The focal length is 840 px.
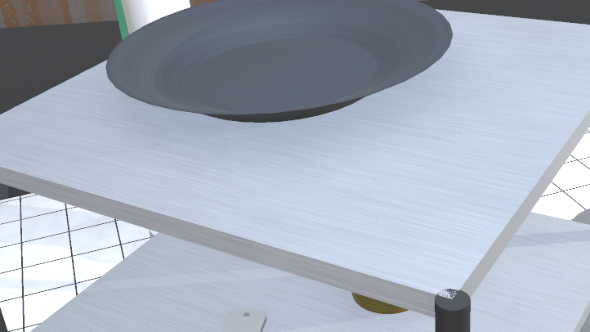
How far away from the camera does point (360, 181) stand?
0.38m

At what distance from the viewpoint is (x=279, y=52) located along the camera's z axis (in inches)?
20.35

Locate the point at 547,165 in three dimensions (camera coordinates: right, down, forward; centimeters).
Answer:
(11.2, 0.0, 37.4)

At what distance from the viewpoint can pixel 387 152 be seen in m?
0.40

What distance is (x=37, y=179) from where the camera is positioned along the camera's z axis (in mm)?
410

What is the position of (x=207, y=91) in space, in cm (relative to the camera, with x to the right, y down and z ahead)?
(-4.9, -4.2, 47.3)

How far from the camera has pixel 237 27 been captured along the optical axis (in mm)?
545

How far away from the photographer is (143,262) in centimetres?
59.2

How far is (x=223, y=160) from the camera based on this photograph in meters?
0.41

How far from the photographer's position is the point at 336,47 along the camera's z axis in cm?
51.5

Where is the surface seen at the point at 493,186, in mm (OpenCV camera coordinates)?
(86, 9, 362)

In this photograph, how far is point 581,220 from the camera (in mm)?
669
